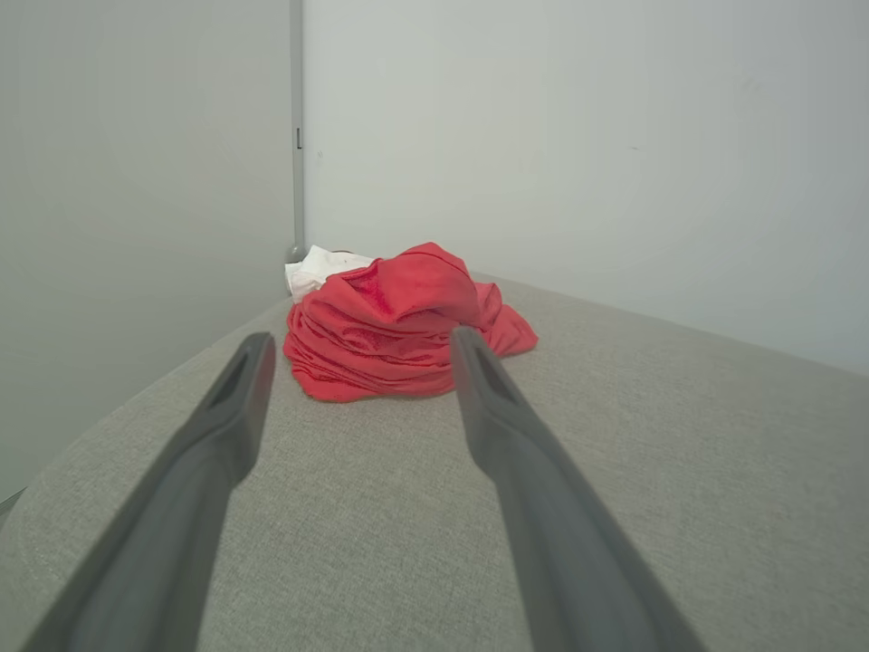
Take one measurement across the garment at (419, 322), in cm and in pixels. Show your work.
True size ≈ 18.9 cm
Edge pixels: (291, 366), (501, 295)
Size in the image = sqrt((501 - 291)^2 + (366 - 295)^2) = 222 px
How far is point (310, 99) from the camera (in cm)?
80.7
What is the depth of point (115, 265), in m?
0.596
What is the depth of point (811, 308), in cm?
57.0
